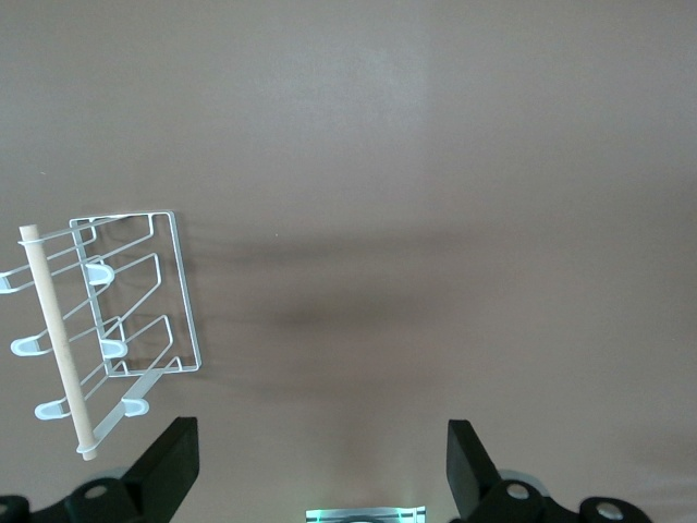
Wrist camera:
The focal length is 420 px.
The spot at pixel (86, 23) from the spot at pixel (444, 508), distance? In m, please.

0.836 m

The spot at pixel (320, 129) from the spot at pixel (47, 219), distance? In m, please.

0.376 m

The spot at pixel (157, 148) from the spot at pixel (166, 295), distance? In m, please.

0.195 m

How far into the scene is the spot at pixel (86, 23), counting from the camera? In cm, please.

48.4 cm

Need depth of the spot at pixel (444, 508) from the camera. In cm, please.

67.9 cm

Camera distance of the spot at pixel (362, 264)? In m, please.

0.565 m

